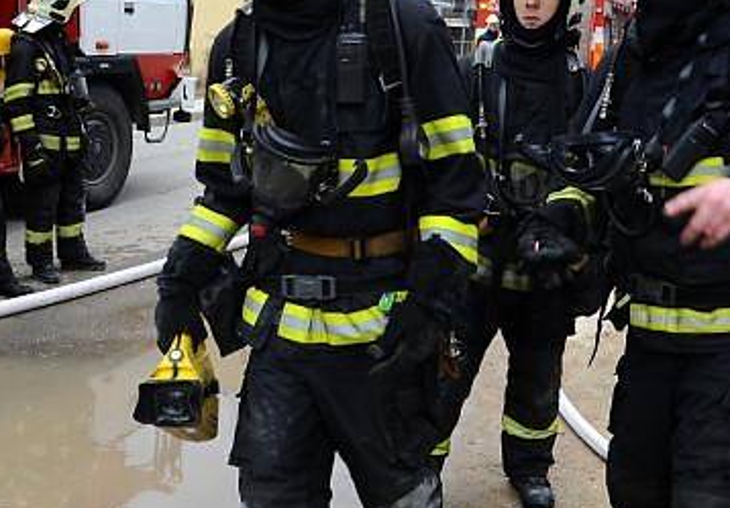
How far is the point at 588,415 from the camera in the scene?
4.69m

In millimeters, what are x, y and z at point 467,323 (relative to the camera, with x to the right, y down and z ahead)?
(253, 173, 2599)

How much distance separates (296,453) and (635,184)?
1051 mm

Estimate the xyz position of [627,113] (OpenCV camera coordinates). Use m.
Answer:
(0.65, -0.35, 2.66)

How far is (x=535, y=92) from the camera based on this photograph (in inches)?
146

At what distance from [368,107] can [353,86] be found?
2.6 inches

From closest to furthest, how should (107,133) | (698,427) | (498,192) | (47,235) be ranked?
1. (698,427)
2. (498,192)
3. (47,235)
4. (107,133)

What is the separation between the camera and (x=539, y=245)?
9.06ft

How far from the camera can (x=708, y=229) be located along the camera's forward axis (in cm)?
204

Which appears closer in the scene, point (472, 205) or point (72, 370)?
point (472, 205)

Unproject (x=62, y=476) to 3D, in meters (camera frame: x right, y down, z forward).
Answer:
(-1.12, 0.82, 3.76)

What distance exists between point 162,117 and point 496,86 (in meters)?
7.17

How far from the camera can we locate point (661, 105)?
2.57 m

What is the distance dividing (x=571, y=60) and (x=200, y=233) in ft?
5.82

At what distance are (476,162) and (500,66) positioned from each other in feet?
4.31

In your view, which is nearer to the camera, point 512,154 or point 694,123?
point 694,123

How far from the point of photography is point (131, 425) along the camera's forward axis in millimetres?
4307

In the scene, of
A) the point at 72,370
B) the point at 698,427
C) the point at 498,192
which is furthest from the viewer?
the point at 72,370

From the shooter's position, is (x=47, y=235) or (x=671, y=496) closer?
(x=671, y=496)

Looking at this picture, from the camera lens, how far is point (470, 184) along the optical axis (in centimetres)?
252

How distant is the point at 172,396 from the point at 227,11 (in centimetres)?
3492

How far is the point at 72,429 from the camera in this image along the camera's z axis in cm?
423

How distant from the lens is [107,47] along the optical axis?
8.89m
